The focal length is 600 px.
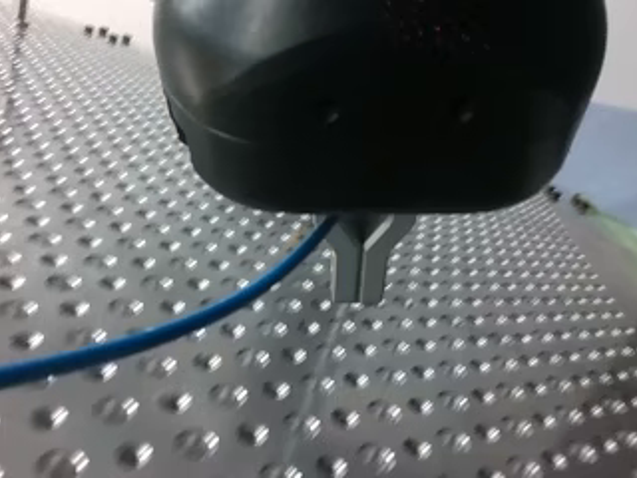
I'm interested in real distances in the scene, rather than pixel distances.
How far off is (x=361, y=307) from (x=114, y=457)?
12.0 cm

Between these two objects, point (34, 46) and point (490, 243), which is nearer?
point (490, 243)

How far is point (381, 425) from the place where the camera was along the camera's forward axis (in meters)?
0.16

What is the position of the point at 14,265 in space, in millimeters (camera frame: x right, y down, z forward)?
(-89, 8, 177)

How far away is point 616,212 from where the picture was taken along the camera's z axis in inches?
27.44

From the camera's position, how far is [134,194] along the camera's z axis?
26.0cm

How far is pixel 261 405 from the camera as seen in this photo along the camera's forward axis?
6.01 inches

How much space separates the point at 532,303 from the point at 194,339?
0.19 metres

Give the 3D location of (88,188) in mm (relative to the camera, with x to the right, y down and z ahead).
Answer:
(-95, -21, 251)

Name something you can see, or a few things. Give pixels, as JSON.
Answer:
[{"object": "blue cable", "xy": [132, 345]}]

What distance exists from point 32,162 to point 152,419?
0.542 feet

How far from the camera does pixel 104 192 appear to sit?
25.1cm

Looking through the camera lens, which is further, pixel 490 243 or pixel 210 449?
pixel 490 243

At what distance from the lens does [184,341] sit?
0.552ft

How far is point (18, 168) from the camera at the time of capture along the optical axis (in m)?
0.25

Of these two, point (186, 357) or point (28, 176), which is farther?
point (28, 176)

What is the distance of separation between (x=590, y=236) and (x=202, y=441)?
43.7 cm

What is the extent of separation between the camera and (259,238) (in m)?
0.26
